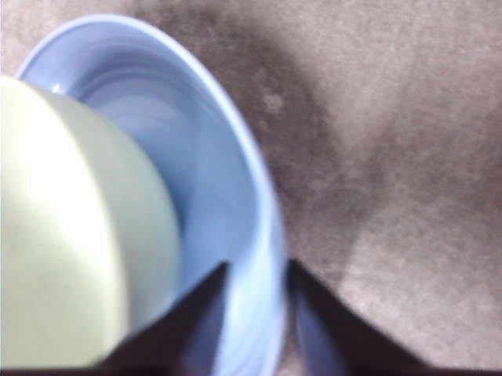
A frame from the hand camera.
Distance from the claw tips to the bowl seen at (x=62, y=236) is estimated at 11 cm.
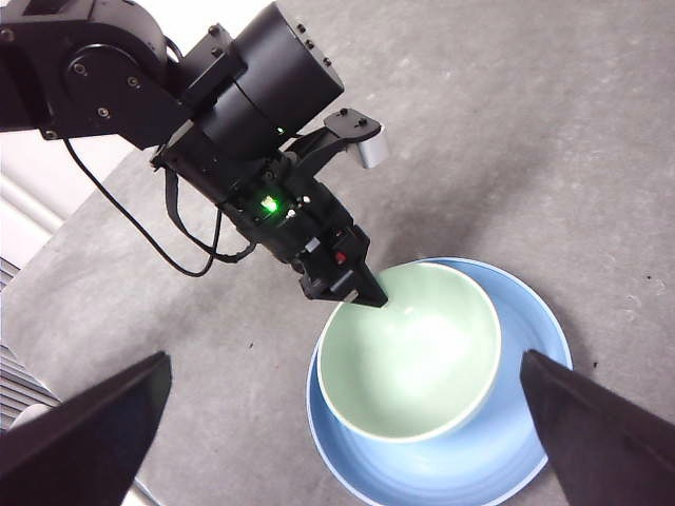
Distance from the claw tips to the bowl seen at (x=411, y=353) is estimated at 26 cm.
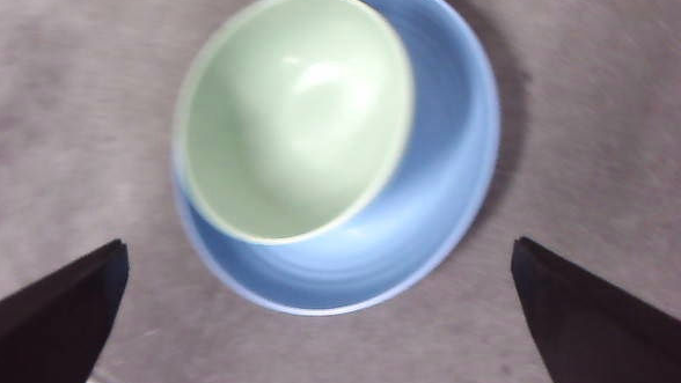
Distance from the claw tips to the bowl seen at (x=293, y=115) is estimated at 21 cm.
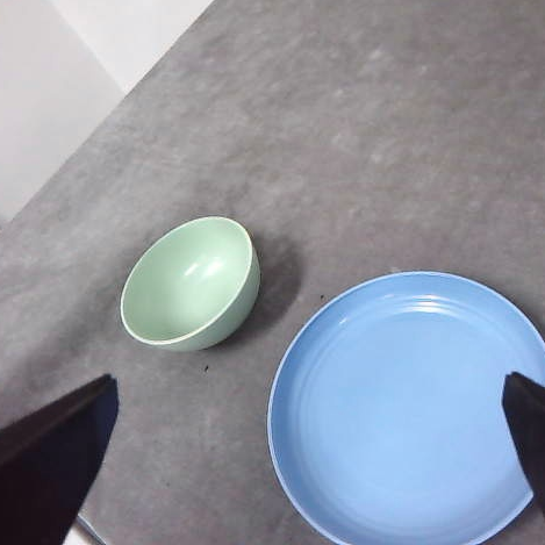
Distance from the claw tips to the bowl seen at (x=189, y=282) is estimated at 43 cm.
